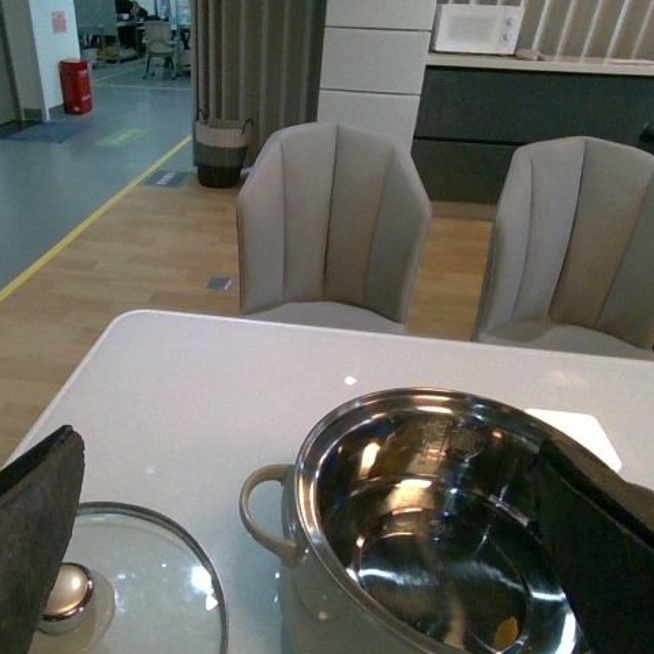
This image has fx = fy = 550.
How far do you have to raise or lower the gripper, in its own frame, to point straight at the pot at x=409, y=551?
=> 0.309 m down.
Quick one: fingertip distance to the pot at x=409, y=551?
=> About 0.397 m.
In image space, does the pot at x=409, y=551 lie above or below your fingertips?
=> Below.
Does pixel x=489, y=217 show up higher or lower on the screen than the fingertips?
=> Higher.
